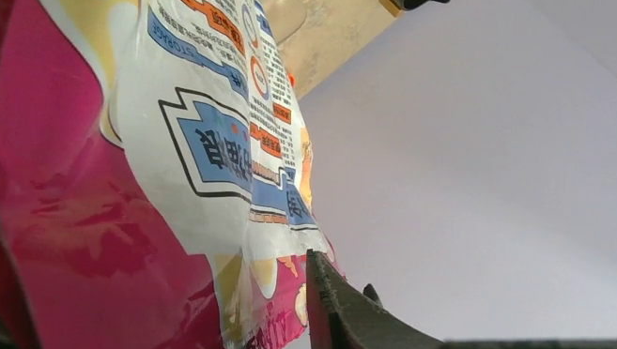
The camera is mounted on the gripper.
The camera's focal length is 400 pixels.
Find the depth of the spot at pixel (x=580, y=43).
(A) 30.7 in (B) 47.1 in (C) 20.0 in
(A) 30.7 in
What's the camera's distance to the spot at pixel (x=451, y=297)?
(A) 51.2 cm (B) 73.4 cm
(B) 73.4 cm
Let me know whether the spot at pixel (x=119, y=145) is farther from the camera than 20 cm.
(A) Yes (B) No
(B) No
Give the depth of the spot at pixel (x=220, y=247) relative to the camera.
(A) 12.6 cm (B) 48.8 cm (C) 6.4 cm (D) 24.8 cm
(A) 12.6 cm
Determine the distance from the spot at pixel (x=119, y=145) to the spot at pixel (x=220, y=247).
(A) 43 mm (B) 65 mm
(A) 43 mm
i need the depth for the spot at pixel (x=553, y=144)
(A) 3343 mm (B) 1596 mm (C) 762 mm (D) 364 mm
(C) 762 mm
